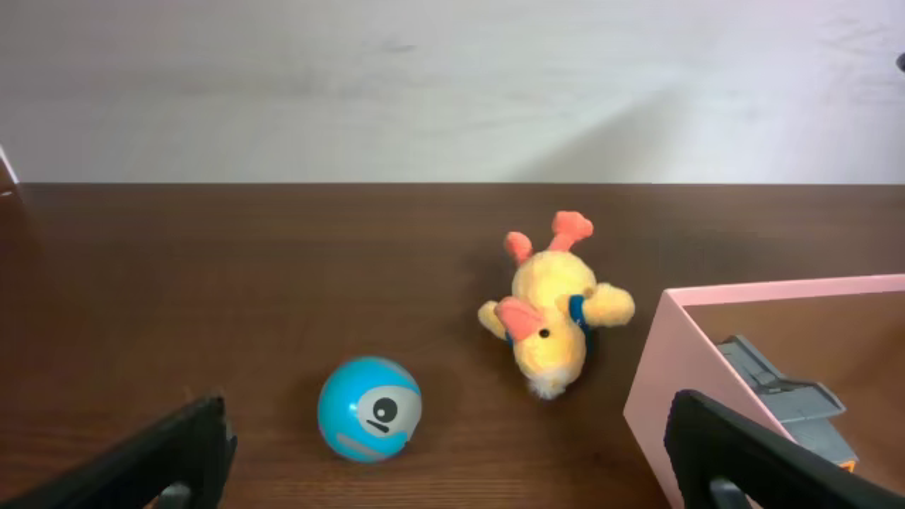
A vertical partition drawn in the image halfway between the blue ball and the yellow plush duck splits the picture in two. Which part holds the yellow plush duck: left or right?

Right

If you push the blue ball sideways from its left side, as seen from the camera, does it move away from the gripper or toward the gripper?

Toward the gripper

